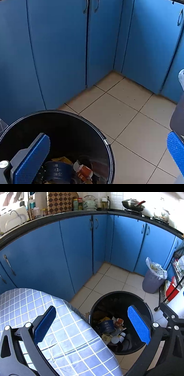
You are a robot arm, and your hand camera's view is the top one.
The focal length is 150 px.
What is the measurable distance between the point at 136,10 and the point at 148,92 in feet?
2.17

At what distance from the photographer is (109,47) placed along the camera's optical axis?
3.484 feet

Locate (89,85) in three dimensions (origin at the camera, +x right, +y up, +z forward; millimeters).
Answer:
(-16, 46, 1105)

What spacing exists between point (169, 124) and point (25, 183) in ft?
3.40

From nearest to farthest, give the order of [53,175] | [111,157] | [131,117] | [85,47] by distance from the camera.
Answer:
1. [111,157]
2. [53,175]
3. [85,47]
4. [131,117]

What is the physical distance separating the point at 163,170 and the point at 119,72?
0.87 m

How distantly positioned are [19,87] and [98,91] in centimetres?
63.8

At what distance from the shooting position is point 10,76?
0.57 metres

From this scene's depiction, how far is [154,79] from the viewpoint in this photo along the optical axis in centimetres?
104.5

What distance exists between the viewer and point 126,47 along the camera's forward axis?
109.0 cm

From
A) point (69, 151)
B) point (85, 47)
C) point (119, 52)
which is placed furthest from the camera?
point (119, 52)

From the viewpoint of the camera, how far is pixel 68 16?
0.65m

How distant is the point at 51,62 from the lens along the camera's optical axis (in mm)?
728

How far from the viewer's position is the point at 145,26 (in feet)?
2.90

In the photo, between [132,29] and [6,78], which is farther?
[132,29]

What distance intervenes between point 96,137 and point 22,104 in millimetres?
568

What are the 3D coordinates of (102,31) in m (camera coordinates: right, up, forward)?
(0.060, 0.395, 0.896)

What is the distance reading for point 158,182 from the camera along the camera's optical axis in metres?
0.61

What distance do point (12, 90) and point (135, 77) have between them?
0.93m

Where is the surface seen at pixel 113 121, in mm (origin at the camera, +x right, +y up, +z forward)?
(138, -194, 928)

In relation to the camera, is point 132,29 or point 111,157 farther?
point 132,29

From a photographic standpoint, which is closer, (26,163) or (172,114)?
(26,163)

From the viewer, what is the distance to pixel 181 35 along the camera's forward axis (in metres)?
0.74
